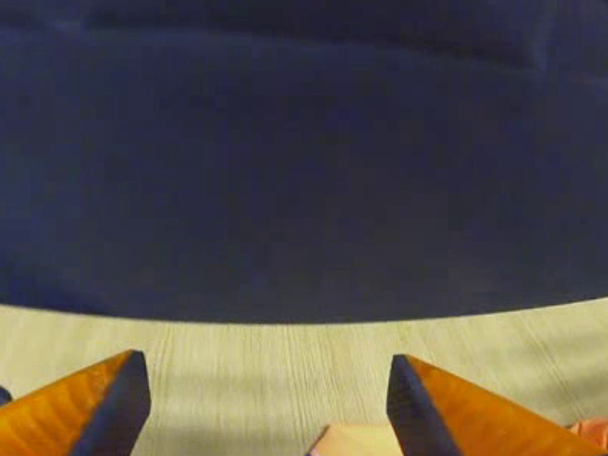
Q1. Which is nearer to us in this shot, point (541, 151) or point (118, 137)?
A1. Point (118, 137)

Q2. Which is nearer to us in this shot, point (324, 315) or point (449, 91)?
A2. Point (449, 91)

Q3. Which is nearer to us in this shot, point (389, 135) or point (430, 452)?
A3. Point (430, 452)

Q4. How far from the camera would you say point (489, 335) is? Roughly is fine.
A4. Approximately 0.51 m

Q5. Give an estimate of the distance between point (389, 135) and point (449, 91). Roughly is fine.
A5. Approximately 0.05 m

